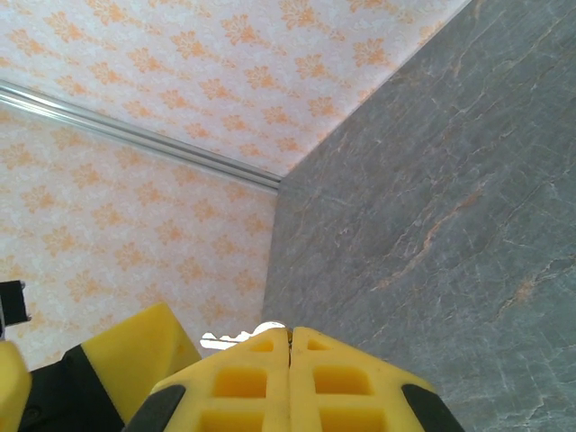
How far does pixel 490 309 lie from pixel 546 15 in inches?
10.48

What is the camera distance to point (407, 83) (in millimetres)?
483

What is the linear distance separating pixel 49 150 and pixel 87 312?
332 millimetres

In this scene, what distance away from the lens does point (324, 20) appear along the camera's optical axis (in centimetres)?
49.4

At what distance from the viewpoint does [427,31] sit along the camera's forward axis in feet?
1.579

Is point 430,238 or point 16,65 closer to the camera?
point 430,238

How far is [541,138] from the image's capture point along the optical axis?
286 mm

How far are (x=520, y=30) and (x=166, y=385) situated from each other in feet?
1.371

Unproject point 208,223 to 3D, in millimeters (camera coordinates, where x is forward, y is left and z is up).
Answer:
(797, 189, -24)

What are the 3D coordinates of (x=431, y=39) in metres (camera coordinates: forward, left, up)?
(0.459, -0.184, 0.229)

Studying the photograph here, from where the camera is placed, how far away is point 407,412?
0.185 feet

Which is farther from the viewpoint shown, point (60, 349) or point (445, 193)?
point (60, 349)

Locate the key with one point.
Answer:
(227, 338)

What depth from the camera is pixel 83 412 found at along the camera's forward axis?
0.157m

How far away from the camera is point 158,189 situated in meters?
0.773

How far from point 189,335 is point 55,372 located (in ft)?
1.871

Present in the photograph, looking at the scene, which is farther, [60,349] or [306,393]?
[60,349]

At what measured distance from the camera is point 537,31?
1.040ft
